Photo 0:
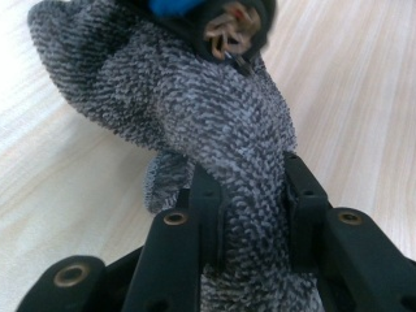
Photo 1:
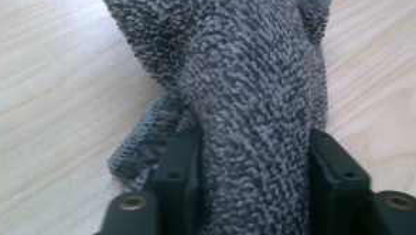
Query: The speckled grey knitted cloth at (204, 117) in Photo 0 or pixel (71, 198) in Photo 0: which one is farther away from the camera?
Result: Pixel (71, 198) in Photo 0 is deeper.
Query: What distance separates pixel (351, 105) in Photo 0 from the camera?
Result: I'd say 0.205m.
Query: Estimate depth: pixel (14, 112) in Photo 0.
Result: It's roughly 0.152m from the lens.
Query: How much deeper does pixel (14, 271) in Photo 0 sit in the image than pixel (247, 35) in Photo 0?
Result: Something like 0.035m.
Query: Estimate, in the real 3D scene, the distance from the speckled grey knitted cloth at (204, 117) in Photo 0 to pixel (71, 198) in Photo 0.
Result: I'd say 0.093m.
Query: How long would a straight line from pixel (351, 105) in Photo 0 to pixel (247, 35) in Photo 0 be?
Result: Straight line: 0.155m.
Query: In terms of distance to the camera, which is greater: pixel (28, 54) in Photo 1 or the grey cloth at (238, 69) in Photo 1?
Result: That's pixel (28, 54) in Photo 1.
